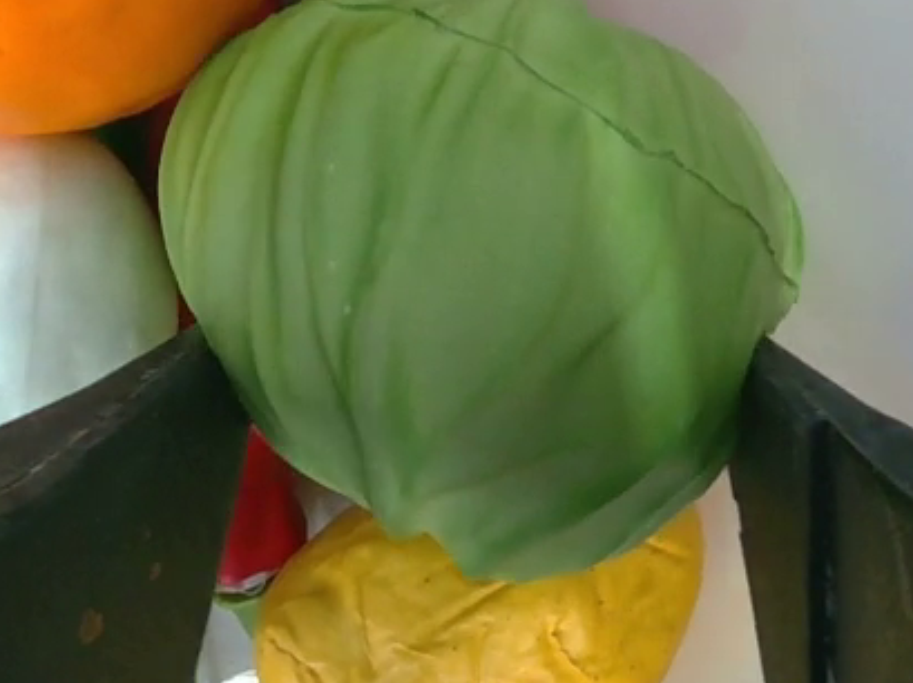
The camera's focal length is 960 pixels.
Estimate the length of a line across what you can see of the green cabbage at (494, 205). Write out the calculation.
True size ≈ 6.5 cm
Endpoints: (340, 490), (595, 19)
Size in pixels = √((595 − 340)² + (490 − 19)²) = 536 px
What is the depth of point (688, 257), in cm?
11.0
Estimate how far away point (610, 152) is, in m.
0.105
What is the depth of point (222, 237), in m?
0.113
